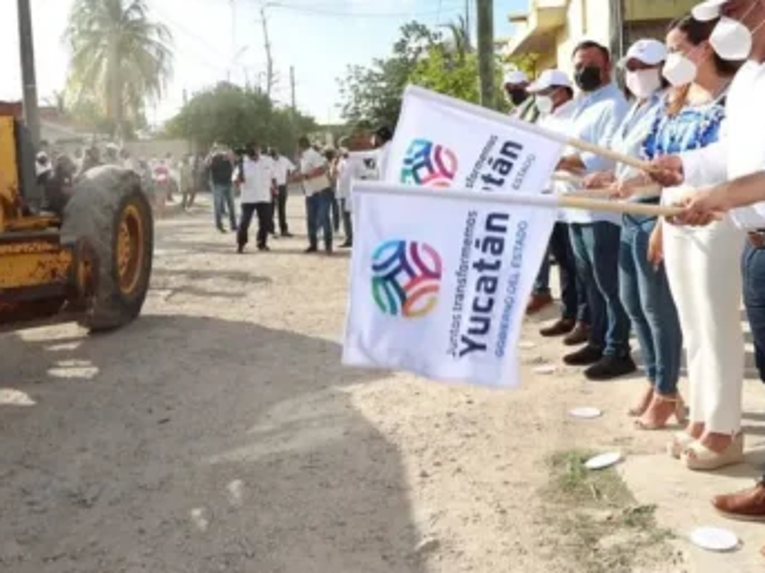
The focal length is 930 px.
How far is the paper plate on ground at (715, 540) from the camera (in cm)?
304.7
